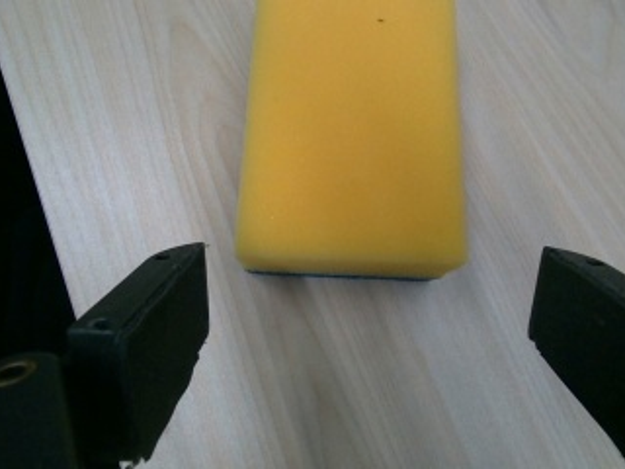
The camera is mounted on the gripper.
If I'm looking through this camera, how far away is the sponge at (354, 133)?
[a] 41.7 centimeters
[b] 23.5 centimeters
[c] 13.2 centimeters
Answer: [c]
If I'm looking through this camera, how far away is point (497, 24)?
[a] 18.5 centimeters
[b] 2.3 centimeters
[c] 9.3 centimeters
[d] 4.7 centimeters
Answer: [a]
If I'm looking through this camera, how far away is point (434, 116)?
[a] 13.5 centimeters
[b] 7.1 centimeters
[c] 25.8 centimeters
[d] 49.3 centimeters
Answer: [a]
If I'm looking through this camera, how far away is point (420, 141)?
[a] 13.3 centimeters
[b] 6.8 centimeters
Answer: [a]
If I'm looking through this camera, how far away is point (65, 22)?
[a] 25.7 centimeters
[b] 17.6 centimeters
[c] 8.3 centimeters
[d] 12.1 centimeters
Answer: [b]
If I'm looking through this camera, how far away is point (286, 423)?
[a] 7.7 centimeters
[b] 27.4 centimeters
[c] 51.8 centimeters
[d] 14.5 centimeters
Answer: [d]
